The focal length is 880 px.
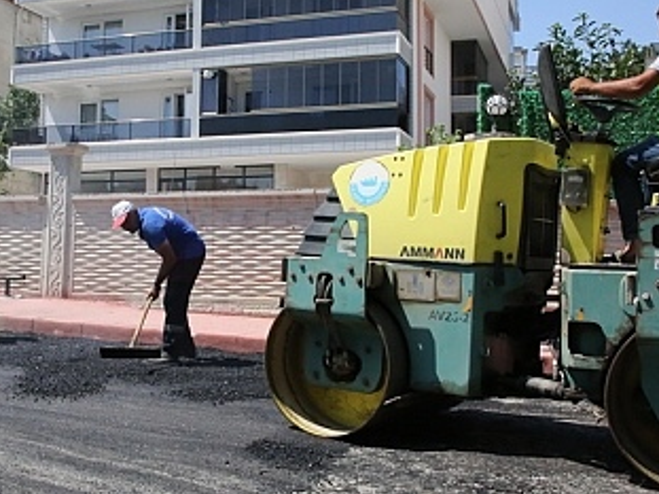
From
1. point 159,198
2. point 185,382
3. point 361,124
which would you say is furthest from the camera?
point 361,124

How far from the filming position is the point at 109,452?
4466 millimetres

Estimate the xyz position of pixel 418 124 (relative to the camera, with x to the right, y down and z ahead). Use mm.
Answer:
(2758, -3874, 28097)

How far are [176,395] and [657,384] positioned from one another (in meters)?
3.18

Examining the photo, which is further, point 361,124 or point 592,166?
point 361,124

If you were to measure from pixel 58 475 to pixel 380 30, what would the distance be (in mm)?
23341

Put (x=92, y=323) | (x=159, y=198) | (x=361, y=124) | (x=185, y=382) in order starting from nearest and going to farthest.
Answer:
(x=185, y=382) < (x=92, y=323) < (x=159, y=198) < (x=361, y=124)

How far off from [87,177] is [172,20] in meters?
6.17

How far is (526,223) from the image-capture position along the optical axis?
16.0 feet

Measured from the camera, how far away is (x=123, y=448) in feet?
14.9

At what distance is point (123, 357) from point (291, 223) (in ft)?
13.3

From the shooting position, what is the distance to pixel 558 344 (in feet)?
15.8

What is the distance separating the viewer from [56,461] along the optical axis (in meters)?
4.27

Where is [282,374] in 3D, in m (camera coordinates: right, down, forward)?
(-0.28, 0.75, 5.21)

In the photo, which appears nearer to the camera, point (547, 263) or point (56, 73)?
point (547, 263)

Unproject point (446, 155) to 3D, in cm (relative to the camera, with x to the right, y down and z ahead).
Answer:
(61, -48, 475)

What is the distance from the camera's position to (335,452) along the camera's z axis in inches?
185

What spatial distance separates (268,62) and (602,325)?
2378 centimetres

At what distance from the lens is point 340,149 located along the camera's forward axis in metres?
26.0

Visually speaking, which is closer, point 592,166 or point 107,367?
point 592,166

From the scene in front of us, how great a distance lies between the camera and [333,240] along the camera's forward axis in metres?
4.91

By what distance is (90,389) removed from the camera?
20.2 ft

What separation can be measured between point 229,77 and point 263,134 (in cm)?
268
